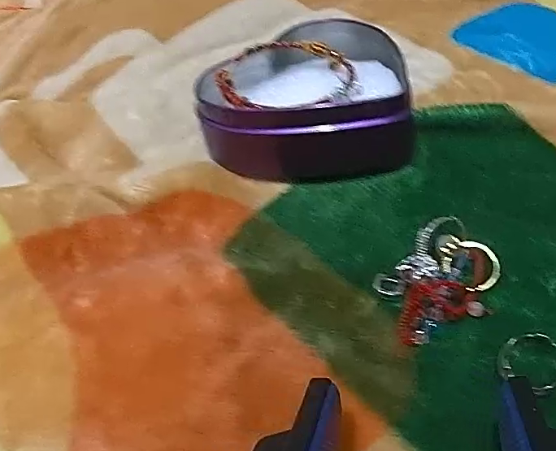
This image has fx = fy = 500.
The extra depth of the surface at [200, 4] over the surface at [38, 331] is 182 mm.
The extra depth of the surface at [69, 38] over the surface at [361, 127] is 132 mm.
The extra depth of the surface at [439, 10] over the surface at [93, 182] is 69 mm.
